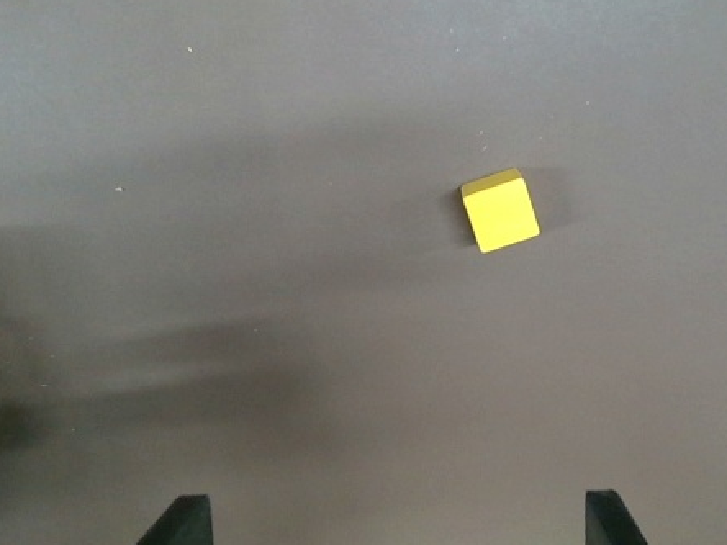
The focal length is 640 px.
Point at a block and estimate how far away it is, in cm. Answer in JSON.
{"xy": [496, 200], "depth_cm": 50.2}
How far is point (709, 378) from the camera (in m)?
0.601
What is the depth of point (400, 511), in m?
0.650
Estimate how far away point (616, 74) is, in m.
0.509
